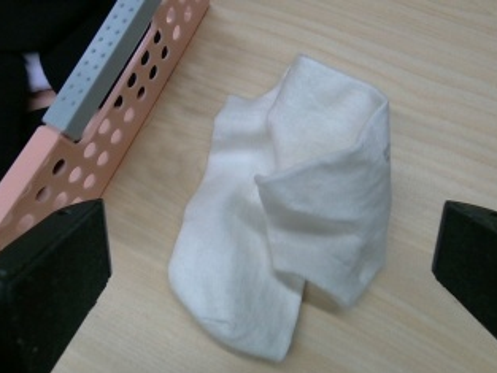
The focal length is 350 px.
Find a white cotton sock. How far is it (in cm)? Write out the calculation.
Location: (265, 243)
Opposite edges: (202, 181), (384, 241)
Size in the image = sqrt((384 - 202)**2 + (241 - 181)**2) = 192 px
True size ~ 10.9 cm
Depth = focal length * true size / size in the image = 350 * 10.9 / 192 = 19.9 cm
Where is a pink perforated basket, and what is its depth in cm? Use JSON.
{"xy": [7, 211], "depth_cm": 13.1}
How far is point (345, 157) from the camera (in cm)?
15.2
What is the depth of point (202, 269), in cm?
19.6
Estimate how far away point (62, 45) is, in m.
0.228
